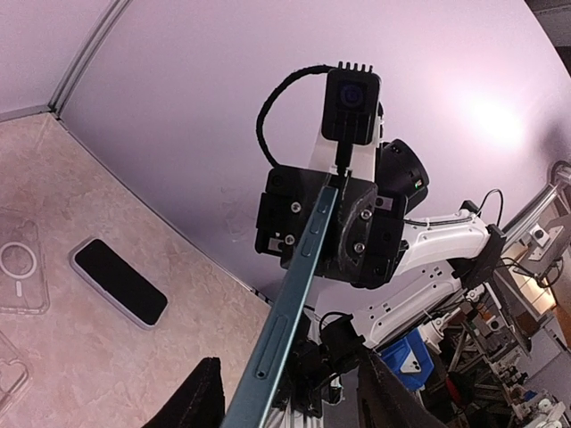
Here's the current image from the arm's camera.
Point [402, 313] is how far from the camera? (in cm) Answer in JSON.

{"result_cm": 50.4}

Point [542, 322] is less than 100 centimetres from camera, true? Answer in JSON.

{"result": false}

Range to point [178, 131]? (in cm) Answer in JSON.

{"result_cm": 61.4}

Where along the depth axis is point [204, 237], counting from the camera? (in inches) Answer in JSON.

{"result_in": 27.6}

